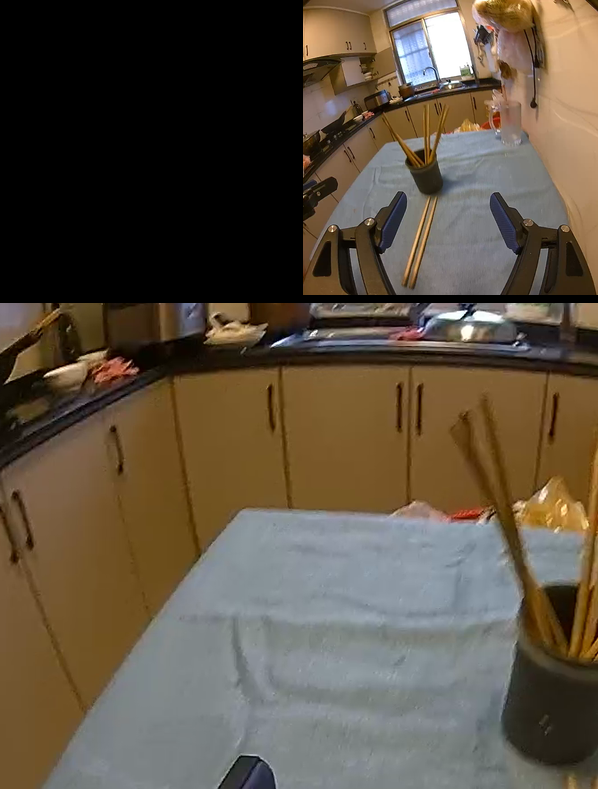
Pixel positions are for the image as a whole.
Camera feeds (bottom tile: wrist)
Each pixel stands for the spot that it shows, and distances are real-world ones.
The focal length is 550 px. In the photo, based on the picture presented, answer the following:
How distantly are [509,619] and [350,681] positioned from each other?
0.162 meters

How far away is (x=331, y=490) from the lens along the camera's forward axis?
5.511ft

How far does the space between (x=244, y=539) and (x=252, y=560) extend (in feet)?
0.177

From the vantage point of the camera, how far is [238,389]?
5.255 feet

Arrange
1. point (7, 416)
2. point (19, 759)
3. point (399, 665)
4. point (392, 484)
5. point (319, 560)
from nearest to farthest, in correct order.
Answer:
point (399, 665) → point (319, 560) → point (19, 759) → point (7, 416) → point (392, 484)

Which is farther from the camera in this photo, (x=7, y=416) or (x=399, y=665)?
(x=7, y=416)

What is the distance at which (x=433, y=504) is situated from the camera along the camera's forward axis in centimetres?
161.1

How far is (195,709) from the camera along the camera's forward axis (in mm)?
412

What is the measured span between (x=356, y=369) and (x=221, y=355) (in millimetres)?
421

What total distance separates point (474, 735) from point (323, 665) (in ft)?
0.452

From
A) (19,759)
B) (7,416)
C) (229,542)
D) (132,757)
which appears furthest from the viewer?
(7,416)

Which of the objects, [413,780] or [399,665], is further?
[399,665]

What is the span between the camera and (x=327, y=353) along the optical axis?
148.9 centimetres

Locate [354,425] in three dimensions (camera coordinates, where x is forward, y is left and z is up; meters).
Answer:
(1.558, -0.151, 0.348)

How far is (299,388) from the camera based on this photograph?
154.9cm

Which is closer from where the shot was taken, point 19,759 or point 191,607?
point 191,607

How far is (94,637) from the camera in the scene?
4.452ft

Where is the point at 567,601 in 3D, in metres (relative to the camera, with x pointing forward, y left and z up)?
(0.333, -0.178, -0.036)

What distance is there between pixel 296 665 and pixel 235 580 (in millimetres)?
155

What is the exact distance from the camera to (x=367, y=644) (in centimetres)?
45.8

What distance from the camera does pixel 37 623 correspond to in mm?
1135

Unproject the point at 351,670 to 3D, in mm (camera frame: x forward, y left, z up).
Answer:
(433, -41, -99)

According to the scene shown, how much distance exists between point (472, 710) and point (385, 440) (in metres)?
1.256
